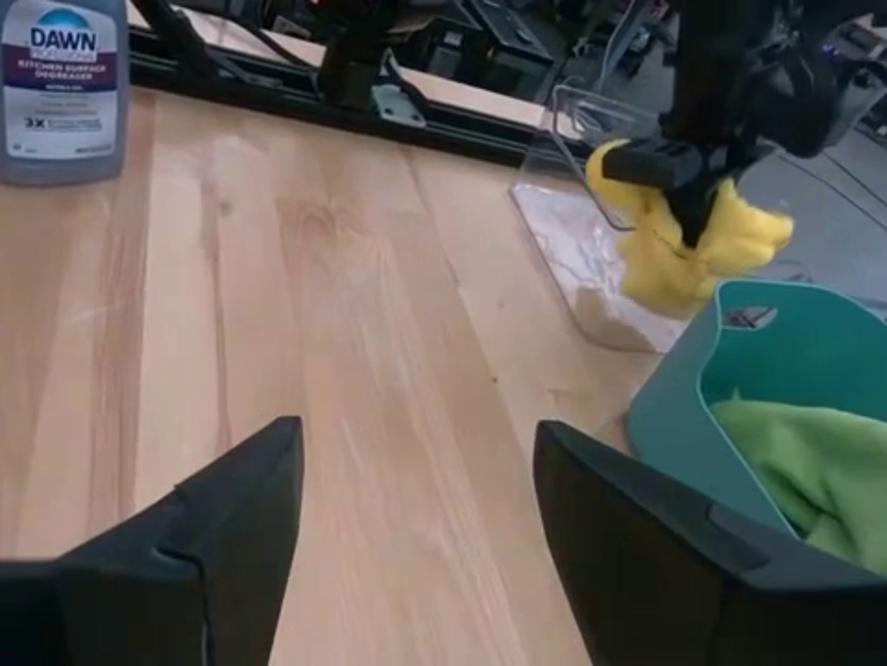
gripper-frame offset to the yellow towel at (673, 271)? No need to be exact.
right 226 mm / down 60 mm / forward 355 mm
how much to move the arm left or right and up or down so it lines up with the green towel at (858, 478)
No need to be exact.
right 264 mm / down 136 mm
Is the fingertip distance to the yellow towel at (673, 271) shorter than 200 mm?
no
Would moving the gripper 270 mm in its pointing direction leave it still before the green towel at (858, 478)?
no
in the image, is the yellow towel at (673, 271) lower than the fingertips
no
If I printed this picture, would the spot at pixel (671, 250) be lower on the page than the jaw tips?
no
